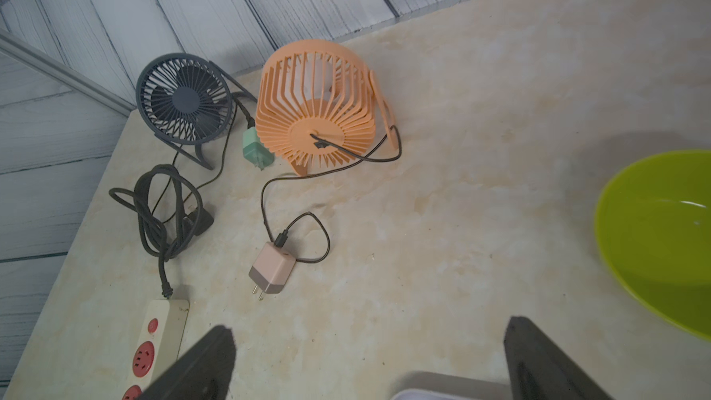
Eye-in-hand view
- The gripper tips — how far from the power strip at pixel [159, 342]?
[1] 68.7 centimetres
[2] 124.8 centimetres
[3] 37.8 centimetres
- 3
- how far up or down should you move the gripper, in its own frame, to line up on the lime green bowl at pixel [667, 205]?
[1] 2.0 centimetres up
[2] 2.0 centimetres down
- 2
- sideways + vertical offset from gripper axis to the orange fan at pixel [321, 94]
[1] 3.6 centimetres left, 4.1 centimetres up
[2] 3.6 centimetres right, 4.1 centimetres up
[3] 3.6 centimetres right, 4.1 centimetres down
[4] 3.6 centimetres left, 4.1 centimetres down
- 1
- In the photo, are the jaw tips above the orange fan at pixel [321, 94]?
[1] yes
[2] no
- 2
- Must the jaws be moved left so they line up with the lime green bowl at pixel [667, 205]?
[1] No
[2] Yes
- 1
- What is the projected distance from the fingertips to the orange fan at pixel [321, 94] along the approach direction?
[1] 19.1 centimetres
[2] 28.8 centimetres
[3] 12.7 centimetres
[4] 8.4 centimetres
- 1
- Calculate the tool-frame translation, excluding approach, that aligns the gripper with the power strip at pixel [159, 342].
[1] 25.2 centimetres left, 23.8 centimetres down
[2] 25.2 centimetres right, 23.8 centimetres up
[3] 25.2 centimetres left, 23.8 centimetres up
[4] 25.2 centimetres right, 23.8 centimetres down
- 1
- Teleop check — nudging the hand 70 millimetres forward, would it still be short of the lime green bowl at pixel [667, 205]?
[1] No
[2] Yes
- 2
